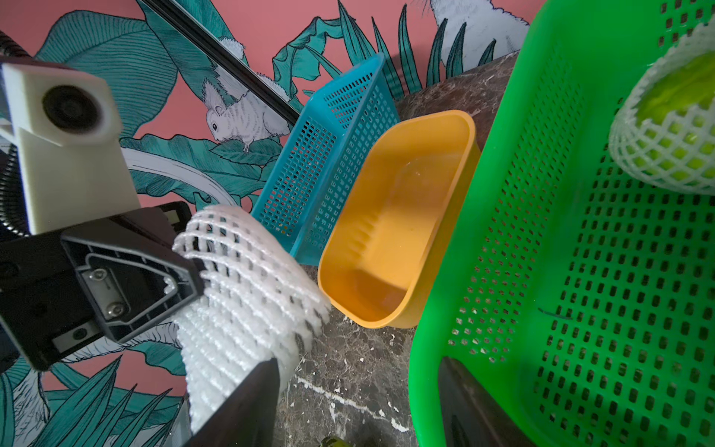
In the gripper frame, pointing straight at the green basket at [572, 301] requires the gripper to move down.
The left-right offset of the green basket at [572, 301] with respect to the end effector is 170 mm right.
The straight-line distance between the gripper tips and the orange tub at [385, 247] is 268 mm.
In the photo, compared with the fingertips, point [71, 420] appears lower.
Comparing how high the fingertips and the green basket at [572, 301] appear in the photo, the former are lower.
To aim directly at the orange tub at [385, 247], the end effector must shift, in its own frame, down.
